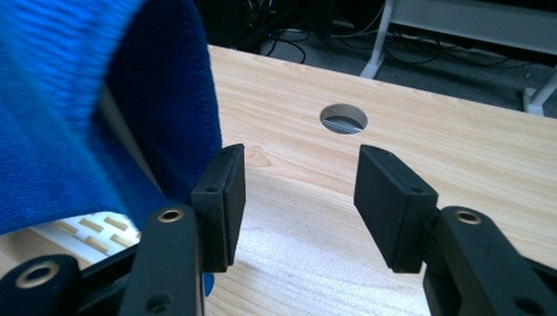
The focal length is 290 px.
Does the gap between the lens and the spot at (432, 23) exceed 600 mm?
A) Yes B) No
A

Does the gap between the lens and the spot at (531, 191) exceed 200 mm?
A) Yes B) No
A

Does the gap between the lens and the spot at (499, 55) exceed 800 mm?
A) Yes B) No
A

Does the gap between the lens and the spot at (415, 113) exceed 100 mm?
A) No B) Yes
B

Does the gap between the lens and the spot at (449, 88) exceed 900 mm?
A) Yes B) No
A

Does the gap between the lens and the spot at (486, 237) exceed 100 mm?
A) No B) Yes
A

